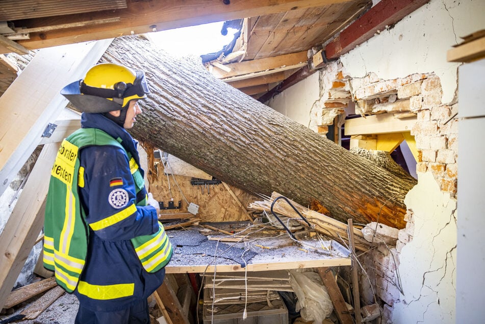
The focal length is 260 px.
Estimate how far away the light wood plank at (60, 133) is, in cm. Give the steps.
Edges: (41, 144), (75, 119)
Actual span ~ 26.8 cm
Span in pixels = sqrt((75 - 41)**2 + (144 - 119)**2) = 42 px
Depth = focal length * actual span / span in pixels = 260 * 26.8 / 42 = 165.9 cm
